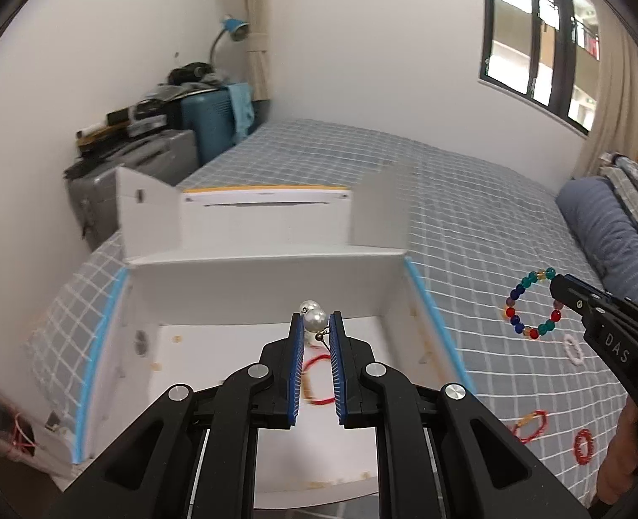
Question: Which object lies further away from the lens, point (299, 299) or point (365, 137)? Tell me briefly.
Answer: Point (365, 137), by depth.

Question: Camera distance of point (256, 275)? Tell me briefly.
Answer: I'd say 28.3 cm.

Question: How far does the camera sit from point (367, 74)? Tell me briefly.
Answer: I'd estimate 92.9 cm.

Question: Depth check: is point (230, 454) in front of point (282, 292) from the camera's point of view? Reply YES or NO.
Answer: YES

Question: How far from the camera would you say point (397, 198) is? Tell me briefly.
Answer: The depth is 32.7 cm.

